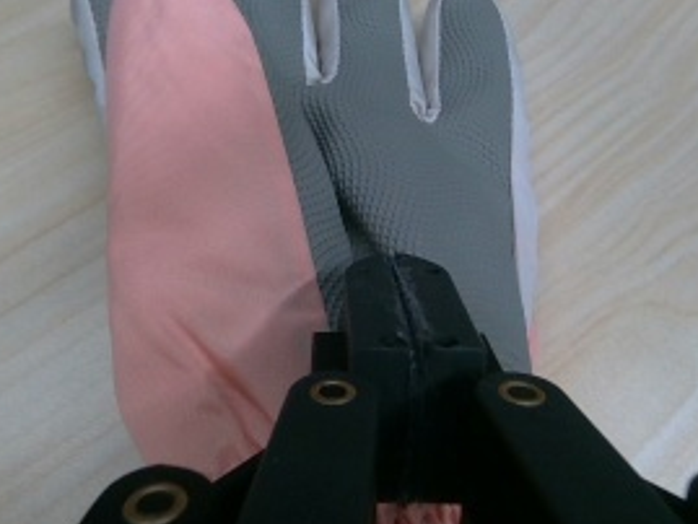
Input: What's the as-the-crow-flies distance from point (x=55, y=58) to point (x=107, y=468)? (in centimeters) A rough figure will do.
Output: 12 centimeters
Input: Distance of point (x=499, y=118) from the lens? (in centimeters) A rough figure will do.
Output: 14 centimeters
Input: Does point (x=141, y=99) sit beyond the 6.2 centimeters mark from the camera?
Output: Yes
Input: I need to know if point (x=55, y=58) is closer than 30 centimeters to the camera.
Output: Yes
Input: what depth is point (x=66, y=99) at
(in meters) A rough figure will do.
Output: 0.16 meters
